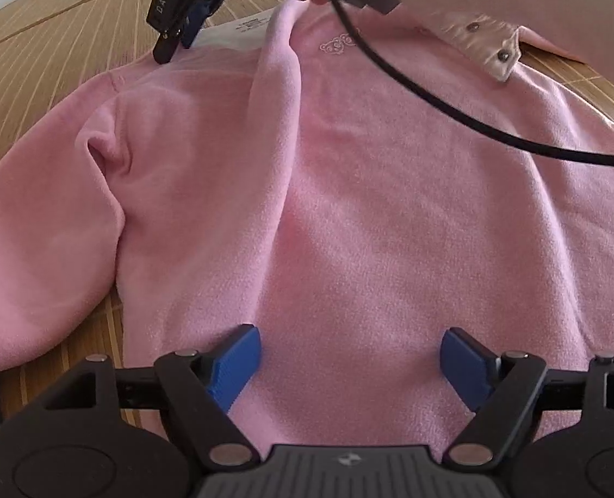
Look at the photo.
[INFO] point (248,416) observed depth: 5.5 in.
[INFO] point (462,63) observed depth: 10.9 in.
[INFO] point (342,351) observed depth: 6.1 in.
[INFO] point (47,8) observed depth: 25.3 in.
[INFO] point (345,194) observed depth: 8.0 in.
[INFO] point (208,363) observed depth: 4.1 in.
